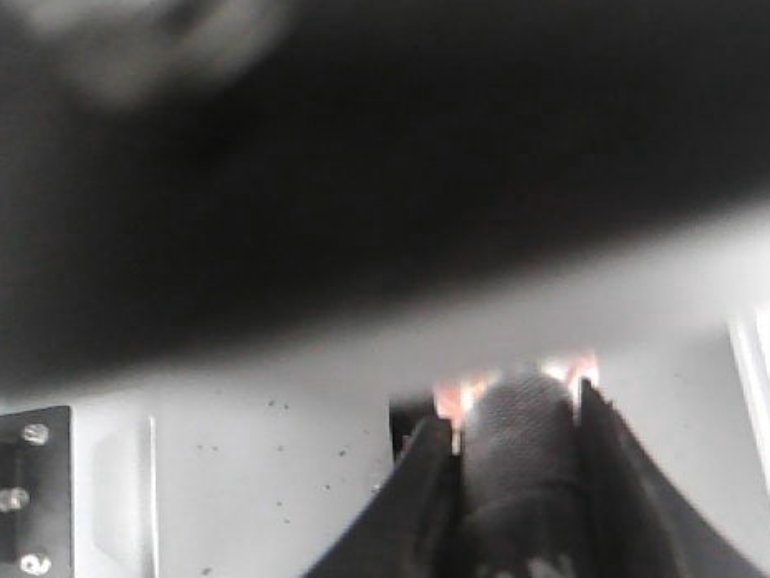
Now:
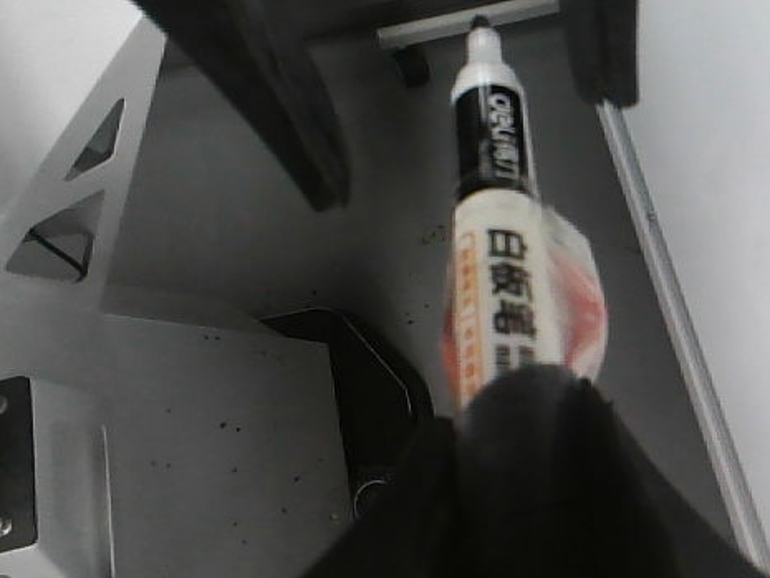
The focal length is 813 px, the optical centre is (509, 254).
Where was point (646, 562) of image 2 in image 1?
on the gripper
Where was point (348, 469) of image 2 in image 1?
[393, 440]
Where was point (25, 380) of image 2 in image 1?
[66, 408]
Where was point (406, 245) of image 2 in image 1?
hidden
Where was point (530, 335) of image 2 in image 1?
moved
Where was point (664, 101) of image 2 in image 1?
hidden
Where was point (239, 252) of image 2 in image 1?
hidden
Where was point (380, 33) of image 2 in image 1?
out of view
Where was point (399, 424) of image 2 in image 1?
hidden
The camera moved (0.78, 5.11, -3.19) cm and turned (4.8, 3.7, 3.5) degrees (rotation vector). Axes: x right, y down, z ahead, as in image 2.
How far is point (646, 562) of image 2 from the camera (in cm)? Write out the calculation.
In image 1: it moves with the camera, so can't triangulate
Depth by eye ≈ 7.5 cm
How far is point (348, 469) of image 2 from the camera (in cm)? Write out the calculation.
In image 1: (393, 440)
Lens distortion: small
With the camera's turn undone = (393, 440) rotated by (-4.8, -3.7, -3.5) degrees = (350, 524)
Parallax in y = 524 - 469 = 55 px
Pixels from centre = 524 - 254 = 270 px
Depth = (focal length · move down - pixels from centre · move ahead) / parallax = (813 · 5.11 - 270 · (-3.19)) / 55 = (4154.43 - (-861.3)) / 55 = 5015.73 / 55 = 91.2 cm
